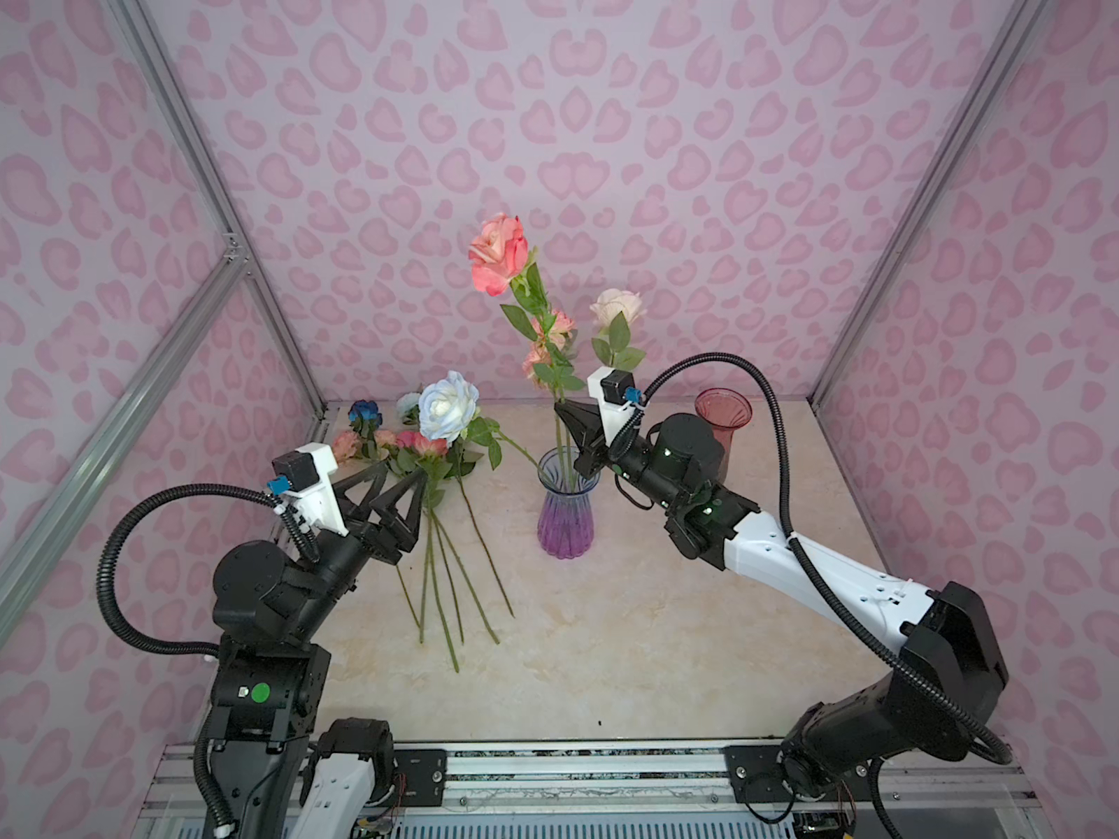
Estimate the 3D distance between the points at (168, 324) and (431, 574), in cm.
58.1
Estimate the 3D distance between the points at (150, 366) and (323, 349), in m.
0.438
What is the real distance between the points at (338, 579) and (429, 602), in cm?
42.9
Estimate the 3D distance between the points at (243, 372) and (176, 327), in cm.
19.9
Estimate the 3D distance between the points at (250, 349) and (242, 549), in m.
0.701
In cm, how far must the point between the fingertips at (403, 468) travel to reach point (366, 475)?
4.2
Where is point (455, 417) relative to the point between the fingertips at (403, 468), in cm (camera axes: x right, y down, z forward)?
5.8, -5.9, 1.5
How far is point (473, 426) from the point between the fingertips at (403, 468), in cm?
10.1
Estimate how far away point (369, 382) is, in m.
1.223
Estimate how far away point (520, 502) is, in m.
1.060
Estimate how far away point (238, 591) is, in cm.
42.1
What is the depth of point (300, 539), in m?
0.474
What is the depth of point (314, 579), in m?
0.501
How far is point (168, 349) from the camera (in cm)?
76.1
